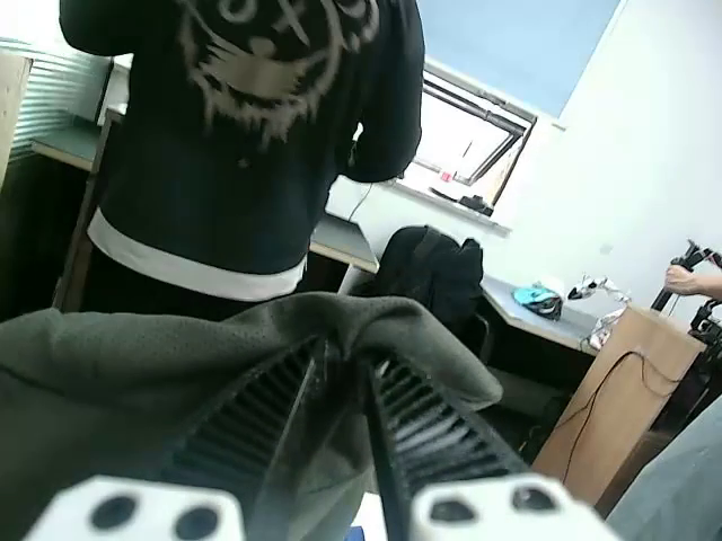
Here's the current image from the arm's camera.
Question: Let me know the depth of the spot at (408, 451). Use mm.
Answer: Somewhere near 91 mm.

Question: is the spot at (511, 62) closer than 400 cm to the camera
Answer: Yep.

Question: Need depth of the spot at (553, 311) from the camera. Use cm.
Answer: Approximately 206.2 cm.

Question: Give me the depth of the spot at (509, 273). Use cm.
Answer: Approximately 245.2 cm.

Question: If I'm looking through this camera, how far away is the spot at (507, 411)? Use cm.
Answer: It's roughly 221.6 cm from the lens.

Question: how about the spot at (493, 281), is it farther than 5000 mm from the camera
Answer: Nope.

